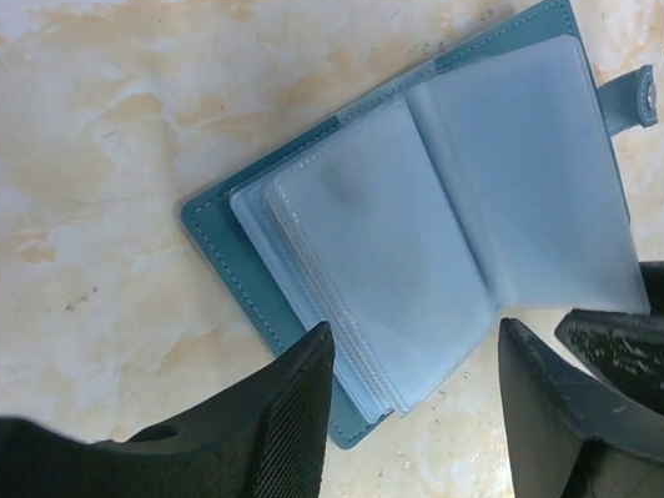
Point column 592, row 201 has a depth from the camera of 162 millimeters.
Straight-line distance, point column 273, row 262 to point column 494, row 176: 79 millimeters.
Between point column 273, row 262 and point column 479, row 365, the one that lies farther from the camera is point column 479, row 365.
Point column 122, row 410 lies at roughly 164 millimeters from the camera.
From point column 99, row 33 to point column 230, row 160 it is 45 millimeters.
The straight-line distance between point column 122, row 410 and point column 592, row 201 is 154 millimeters.
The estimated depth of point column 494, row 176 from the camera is 179 millimeters.
